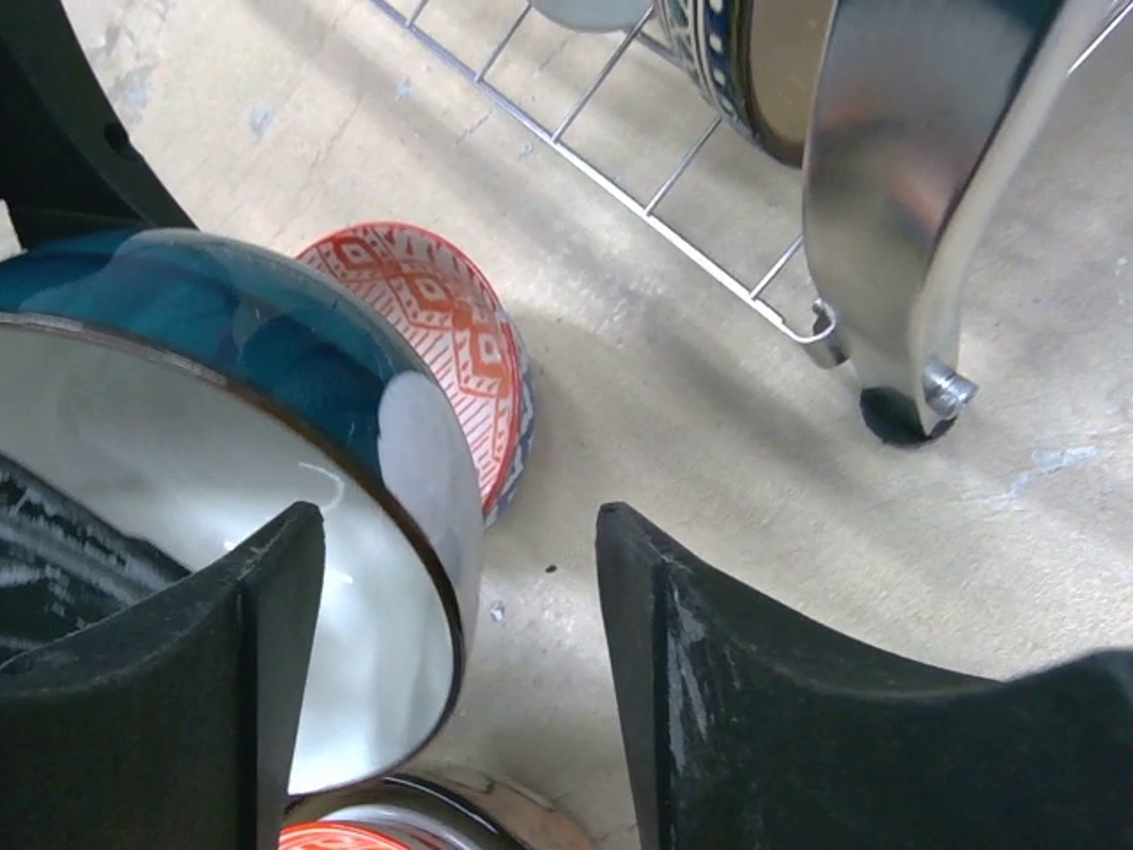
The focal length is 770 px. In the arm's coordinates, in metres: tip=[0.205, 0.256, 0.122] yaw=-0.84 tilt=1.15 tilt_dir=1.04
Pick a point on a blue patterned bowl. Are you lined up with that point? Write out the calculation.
Blue patterned bowl: at (158, 362)
Where the gripper would land if lowered vertically: (662, 533)
Error right in the image ≈ 0.001 m
Error up in the image ≈ 0.016 m
Image right, in the arm's axes = (cos(yaw), sin(yaw)) = (cos(-0.84), sin(-0.84)) = (0.667, -0.745)
Image up, in the arm's axes = (-sin(yaw), cos(yaw)) = (0.745, 0.667)
Move = error right × image right + error up × image up = 0.001 × (0.667, -0.745) + 0.016 × (0.745, 0.667) = (0.013, 0.010) m
Target = tip + move = (0.205, 0.256) + (0.013, 0.010) = (0.218, 0.266) m
Length of the move = √(0.013² + 0.010²) = 0.016 m
Lined up (within 0.02 m)? 0.016 < 0.02, so yes
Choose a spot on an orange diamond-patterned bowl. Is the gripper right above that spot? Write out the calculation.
Orange diamond-patterned bowl: at (388, 261)
Where the gripper would land if lowered vertically: (662, 533)
Error right in the image ≈ -0.074 m
Error up in the image ≈ 0.090 m
Image right, in the arm's axes = (cos(yaw), sin(yaw)) = (cos(-0.84), sin(-0.84)) = (0.667, -0.745)
Image up, in the arm's axes = (-sin(yaw), cos(yaw)) = (0.745, 0.667)
Move = error right × image right + error up × image up = -0.074 × (0.667, -0.745) + 0.090 × (0.745, 0.667) = (0.018, 0.115) m
Target = tip + move = (0.205, 0.256) + (0.018, 0.115) = (0.223, 0.371) m
Length of the move = √(0.018² + 0.115²) = 0.116 m
Lined up (within 0.02 m)? 0.116 ≥ 0.02, so no
